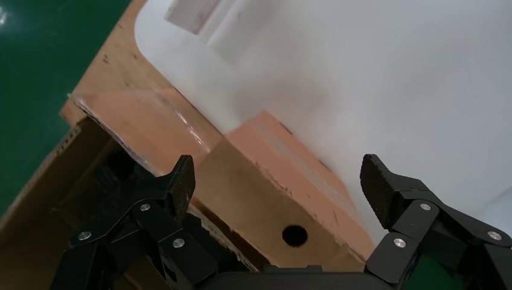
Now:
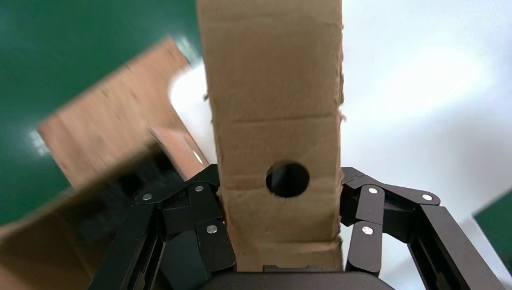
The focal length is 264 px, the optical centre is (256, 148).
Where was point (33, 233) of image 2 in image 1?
[24, 256]
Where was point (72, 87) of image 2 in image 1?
[27, 79]
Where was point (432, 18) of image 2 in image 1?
out of view
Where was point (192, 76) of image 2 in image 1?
[152, 23]
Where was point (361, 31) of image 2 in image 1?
out of view
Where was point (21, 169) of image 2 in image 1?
[21, 180]
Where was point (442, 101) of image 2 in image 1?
out of view
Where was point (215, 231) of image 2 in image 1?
on the gripper
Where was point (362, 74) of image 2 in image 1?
out of view
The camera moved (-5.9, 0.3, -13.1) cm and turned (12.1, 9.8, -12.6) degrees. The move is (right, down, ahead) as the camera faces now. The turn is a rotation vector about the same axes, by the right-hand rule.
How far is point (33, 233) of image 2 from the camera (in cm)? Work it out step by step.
In image 1: (24, 256)
Lens distortion: small
Corrected for the turn = (24, 256) rotated by (-12.1, -9.8, 12.6) degrees = (-140, 281)
Parallax in x = -140 - 33 = -173 px
Pixels from centre = -140 - 256 = -396 px
Depth = (focal length · move right - pixels from centre · move ahead) / parallax = (264 · (-5.9) - (-396) · (-13.1)) / (-173) = (-1557.6 - 5187.6) / (-173) = -6745.2 / (-173) = 39.0 cm
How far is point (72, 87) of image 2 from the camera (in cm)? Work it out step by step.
In image 1: (27, 79)
Lens distortion: small
Corrected for the turn = (27, 79) rotated by (-12.1, -9.8, 12.6) degrees = (-30, 70)
Parallax in x = -30 - 72 = -102 px
Pixels from centre = -30 - 256 = -286 px
Depth = (focal length · move right - pixels from centre · move ahead) / parallax = (264 · (-5.9) - (-286) · (-13.1)) / (-102) = (-1557.6 - 3746.6) / (-102) = -5304.2 / (-102) = 52.0 cm
